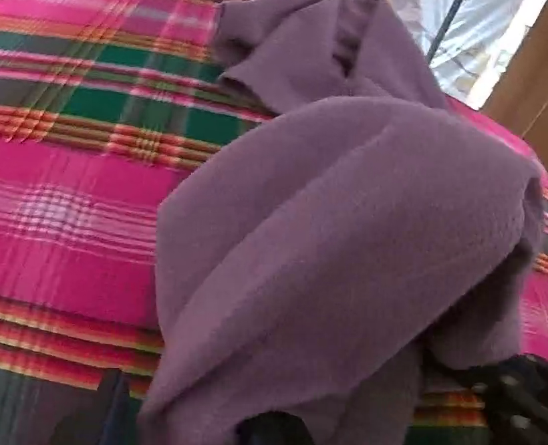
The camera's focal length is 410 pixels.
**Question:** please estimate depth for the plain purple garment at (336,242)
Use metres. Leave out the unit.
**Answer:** 0.093

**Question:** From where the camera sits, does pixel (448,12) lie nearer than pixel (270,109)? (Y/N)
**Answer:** N

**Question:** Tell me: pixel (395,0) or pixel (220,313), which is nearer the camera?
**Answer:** pixel (220,313)

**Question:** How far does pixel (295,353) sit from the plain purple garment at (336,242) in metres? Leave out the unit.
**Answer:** 0.028

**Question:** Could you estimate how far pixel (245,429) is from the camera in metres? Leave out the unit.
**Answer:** 0.088

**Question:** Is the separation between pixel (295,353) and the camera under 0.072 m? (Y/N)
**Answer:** N

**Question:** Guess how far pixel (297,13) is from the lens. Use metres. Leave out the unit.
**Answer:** 0.319

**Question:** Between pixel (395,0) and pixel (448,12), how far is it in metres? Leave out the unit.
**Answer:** 0.268

